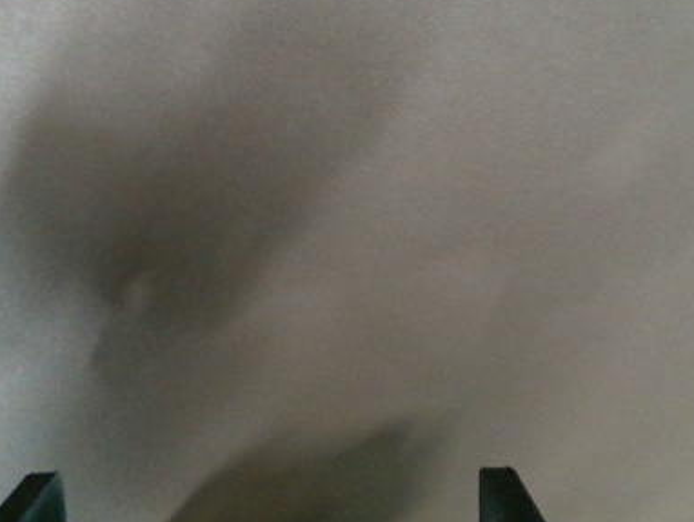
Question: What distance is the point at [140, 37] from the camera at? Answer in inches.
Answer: 4.7 inches

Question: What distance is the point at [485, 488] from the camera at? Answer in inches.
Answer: 5.7 inches

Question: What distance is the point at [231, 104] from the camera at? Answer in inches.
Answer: 5.1 inches

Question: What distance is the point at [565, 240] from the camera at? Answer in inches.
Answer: 6.4 inches

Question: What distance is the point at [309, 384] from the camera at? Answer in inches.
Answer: 6.6 inches

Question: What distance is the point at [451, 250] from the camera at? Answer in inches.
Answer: 6.2 inches

